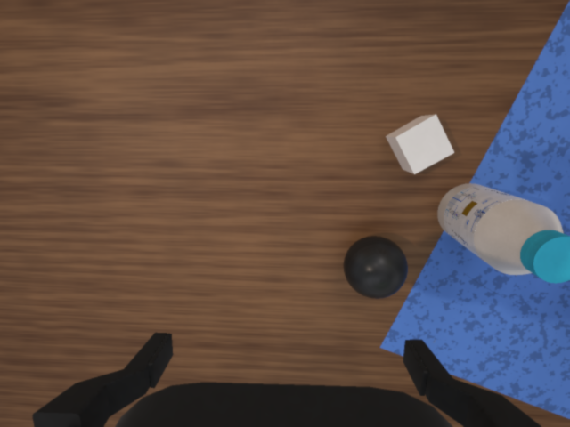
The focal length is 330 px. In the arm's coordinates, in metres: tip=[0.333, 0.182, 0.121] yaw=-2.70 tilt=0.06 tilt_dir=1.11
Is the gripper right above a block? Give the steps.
Block: pixel (419, 143)
Where the gripper would land: (298, 221)
Gap right in the picture ≈ 0.097 m
Gap up in the picture ≈ 0.077 m
Picture right, in the arm's axes = (cos(yaw), sin(yaw)) = (cos(-2.70), sin(-2.70)) = (-0.904, -0.427)
Picture up, in the arm's axes = (-sin(yaw), cos(yaw)) = (0.427, -0.904)
Move = gap right · picture right + gap up · picture up = 0.097 · (-0.904, -0.427) + 0.077 · (0.427, -0.904) = (-0.055, -0.111) m
Target = tip + move = (0.333, 0.182) + (-0.055, -0.111) = (0.278, 0.071) m
Length of the move = √((-0.055)² + (-0.111)²) = 0.124 m
Lined up (within 0.02 m)? 0.124 ≥ 0.02, so no
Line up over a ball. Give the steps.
Ball: pixel (375, 267)
Where the gripper would land: (298, 221)
Gap right in the picture ≈ 0.065 m
Gap up in the picture ≈ -0.023 m
Picture right, in the arm's axes = (cos(yaw), sin(yaw)) = (cos(-2.70), sin(-2.70)) = (-0.904, -0.427)
Picture up, in the arm's axes = (-sin(yaw), cos(yaw)) = (0.427, -0.904)
Move = gap right · picture right + gap up · picture up = 0.065 · (-0.904, -0.427) + (-0.023) · (0.427, -0.904) = (-0.069, -0.007) m
Target = tip + move = (0.333, 0.182) + (-0.069, -0.007) = (0.264, 0.175) m
Length of the move = √((-0.069)² + (-0.007)²) = 0.069 m
Lined up already (within 0.02 m)? 0.069 ≥ 0.02, so no
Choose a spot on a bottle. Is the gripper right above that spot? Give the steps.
Bottle: pixel (507, 231)
Where the gripper would land: (298, 221)
Gap right in the picture ≈ 0.140 m
Gap up in the picture ≈ 0.023 m, ignoring height (the point only appears below the landing spot because of the viewpoint)
Picture right, in the arm's axes = (cos(yaw), sin(yaw)) = (cos(-2.70), sin(-2.70)) = (-0.904, -0.427)
Picture up, in the arm's axes = (-sin(yaw), cos(yaw)) = (0.427, -0.904)
Move = gap right · picture right + gap up · picture up = 0.140 · (-0.904, -0.427) + 0.023 · (0.427, -0.904) = (-0.117, -0.081) m
Target = tip + move = (0.333, 0.182) + (-0.117, -0.081) = (0.216, 0.101) m
Length of the move = √((-0.117)² + (-0.081)²) = 0.142 m
Lined up (within 0.02 m)? 0.142 ≥ 0.02, so no
